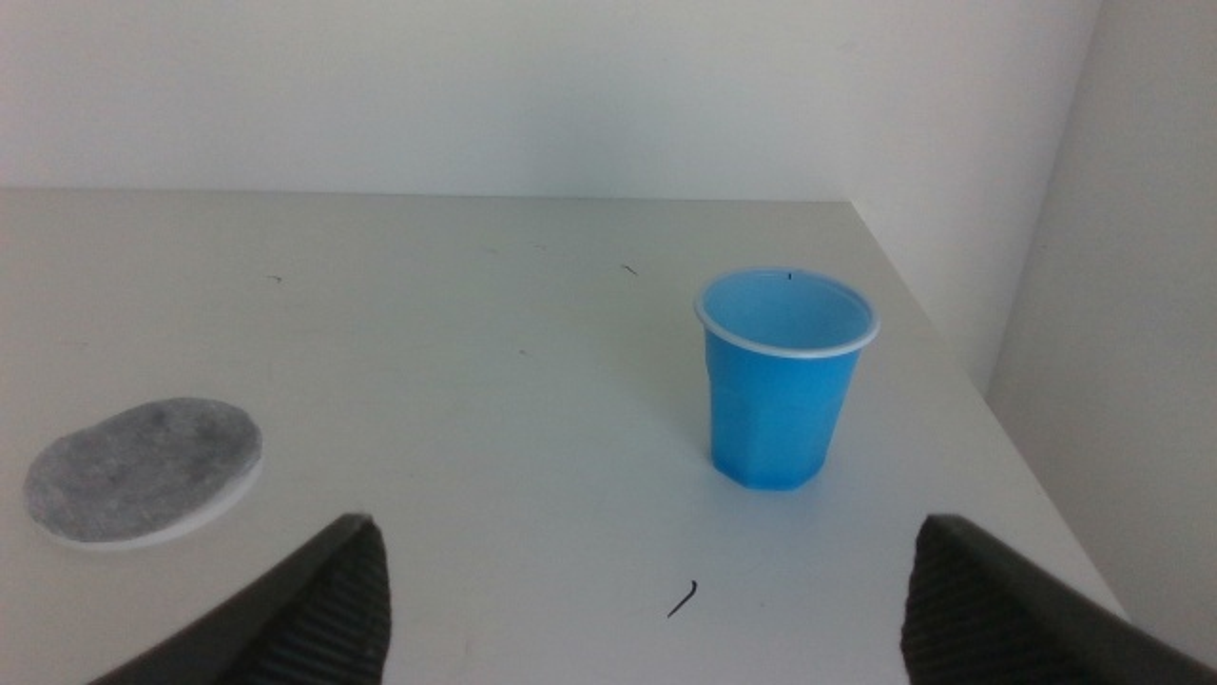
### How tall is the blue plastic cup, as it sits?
It stands 78 millimetres high.

